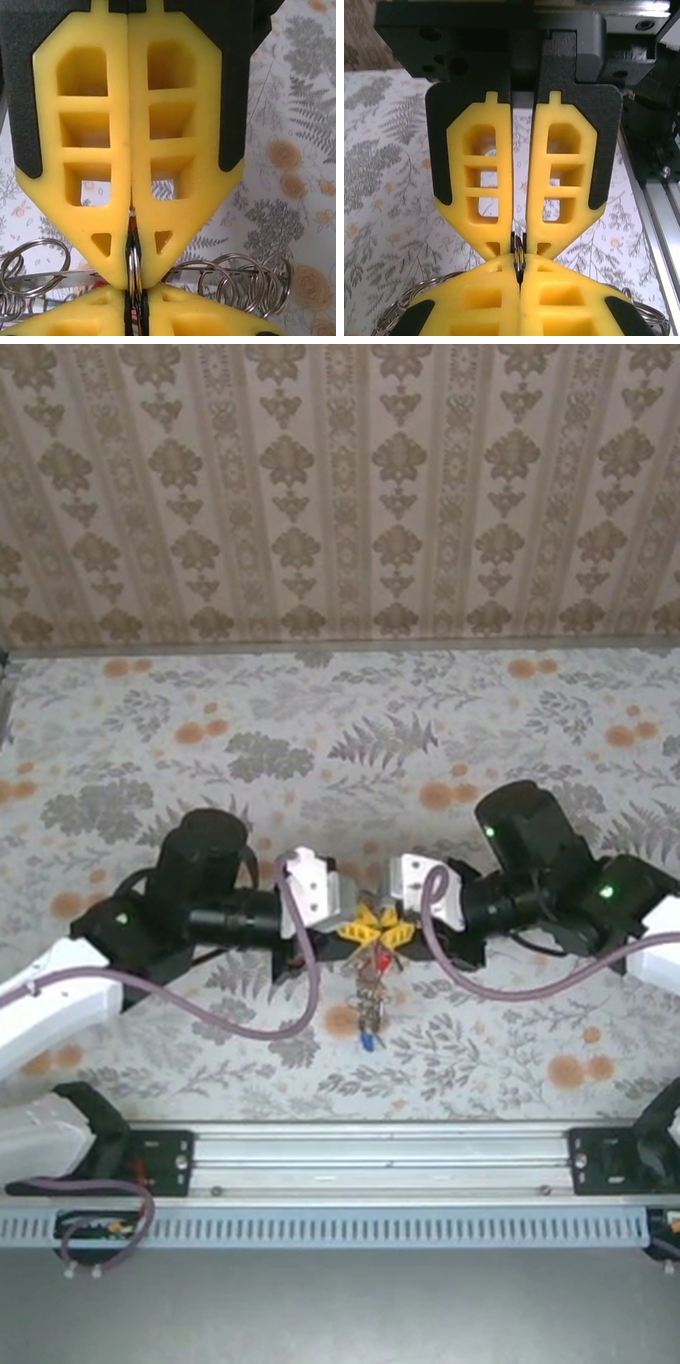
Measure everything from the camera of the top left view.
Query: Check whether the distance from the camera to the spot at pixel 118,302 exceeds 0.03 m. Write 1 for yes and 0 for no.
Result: 1
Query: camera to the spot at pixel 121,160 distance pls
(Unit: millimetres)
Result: 71 mm
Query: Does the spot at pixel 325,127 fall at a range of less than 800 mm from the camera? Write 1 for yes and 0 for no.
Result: 1
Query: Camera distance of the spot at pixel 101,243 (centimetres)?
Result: 7.7 cm
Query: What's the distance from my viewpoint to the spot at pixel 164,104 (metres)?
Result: 0.071 m
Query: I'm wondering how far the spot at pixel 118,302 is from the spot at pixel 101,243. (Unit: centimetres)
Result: 1.4 cm
